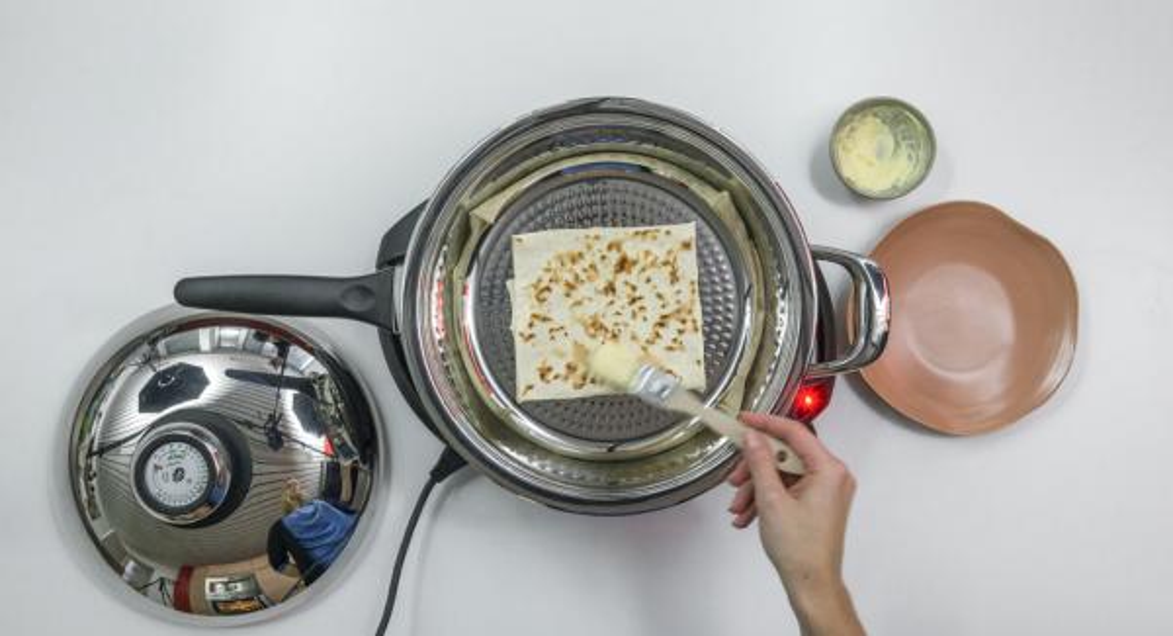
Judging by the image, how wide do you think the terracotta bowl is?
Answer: 189 millimetres
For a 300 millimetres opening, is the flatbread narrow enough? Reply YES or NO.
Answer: YES
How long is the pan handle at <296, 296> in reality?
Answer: 150 millimetres
